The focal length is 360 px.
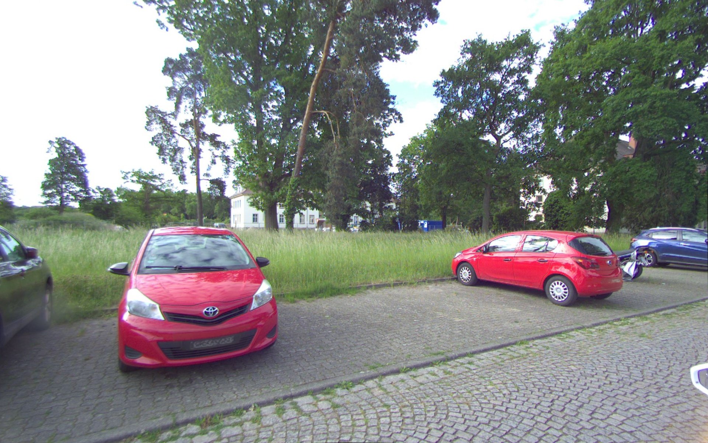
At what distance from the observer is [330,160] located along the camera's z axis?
24335mm

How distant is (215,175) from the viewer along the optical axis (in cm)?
4177

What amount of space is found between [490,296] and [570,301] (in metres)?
1.56

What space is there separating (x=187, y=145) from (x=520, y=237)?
4428cm

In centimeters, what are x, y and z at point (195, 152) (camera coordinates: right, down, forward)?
(-1878, -797, 4225)

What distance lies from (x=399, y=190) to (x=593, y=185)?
27915mm

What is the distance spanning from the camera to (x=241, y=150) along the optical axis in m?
31.6

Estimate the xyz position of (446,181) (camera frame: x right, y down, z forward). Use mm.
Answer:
(8162, -3781, 33096)

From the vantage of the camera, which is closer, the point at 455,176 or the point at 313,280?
the point at 313,280

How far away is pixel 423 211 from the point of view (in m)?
54.4

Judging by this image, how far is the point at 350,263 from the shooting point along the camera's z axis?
10014 millimetres

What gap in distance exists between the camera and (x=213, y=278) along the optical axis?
13.7 ft

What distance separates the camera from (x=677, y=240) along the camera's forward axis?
545 inches

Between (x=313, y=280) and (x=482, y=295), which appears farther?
(x=313, y=280)

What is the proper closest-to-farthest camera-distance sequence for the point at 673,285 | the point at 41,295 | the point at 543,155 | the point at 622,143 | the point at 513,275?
1. the point at 41,295
2. the point at 513,275
3. the point at 673,285
4. the point at 543,155
5. the point at 622,143

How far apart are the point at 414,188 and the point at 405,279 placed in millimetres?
46737

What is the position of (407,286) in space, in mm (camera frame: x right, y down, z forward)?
(1279, 1490, 9092)

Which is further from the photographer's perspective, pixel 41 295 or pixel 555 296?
pixel 555 296

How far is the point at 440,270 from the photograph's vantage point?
10536 millimetres

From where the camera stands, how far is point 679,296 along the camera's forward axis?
26.9 feet

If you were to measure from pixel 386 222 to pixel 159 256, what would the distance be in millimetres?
48577

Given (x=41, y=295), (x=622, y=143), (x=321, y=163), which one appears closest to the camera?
(x=41, y=295)

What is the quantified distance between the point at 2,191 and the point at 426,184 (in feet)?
296
